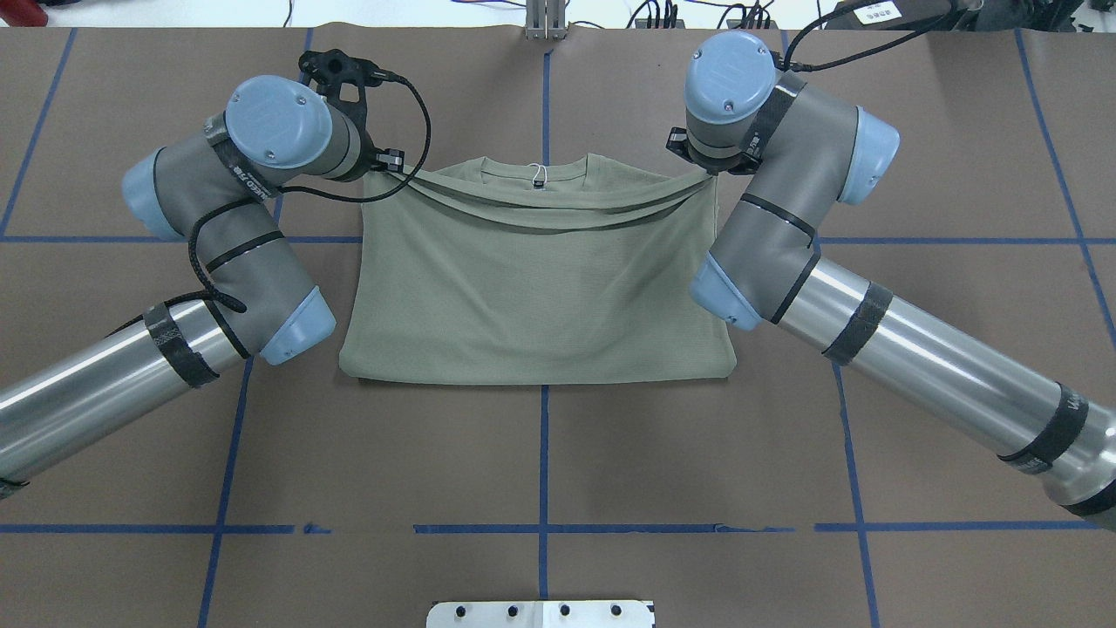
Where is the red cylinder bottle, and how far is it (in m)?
(17, 13), 1.118 m
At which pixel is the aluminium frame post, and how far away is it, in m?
(545, 19), 0.990 m
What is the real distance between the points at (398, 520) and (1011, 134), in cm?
109.4
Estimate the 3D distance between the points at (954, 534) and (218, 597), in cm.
90.2
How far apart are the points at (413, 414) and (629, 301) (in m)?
0.330
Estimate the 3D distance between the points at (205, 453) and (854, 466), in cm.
83.9
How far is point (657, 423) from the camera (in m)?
0.806
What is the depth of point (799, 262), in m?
0.541
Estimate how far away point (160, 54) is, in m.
1.019
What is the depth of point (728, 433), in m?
0.799
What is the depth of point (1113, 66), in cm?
102.7
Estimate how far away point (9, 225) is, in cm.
89.4
